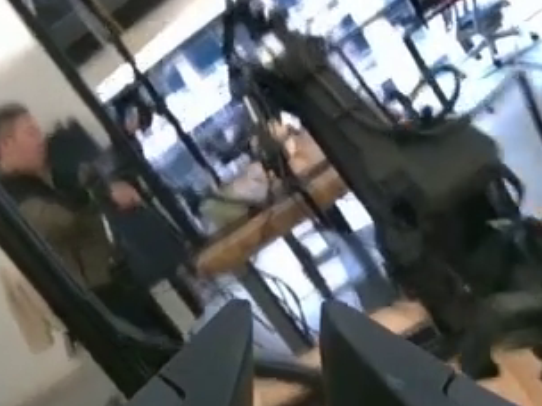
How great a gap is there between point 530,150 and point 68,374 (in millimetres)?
3649

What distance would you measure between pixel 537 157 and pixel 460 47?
1808 millimetres

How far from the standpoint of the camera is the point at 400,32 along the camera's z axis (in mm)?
4491

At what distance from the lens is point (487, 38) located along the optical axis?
4.564 m

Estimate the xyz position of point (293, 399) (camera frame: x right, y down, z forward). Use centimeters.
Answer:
(2.9, 26.0, 75.7)

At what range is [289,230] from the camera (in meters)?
1.700

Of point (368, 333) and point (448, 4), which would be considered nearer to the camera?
point (368, 333)

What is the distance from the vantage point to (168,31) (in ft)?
16.506

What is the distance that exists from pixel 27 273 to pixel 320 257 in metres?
2.633

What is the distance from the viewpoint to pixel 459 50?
179.09 inches

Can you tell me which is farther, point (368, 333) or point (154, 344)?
point (154, 344)

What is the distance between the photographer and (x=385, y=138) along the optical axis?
45.0cm

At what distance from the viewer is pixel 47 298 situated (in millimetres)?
654

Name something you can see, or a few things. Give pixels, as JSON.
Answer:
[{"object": "person", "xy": [25, 175]}]

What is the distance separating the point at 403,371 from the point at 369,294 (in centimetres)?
258.2

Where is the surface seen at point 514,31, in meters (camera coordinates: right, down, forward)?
(1.860, -1.315, 4.564)

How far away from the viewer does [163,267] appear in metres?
1.915

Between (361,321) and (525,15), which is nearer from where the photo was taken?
(361,321)
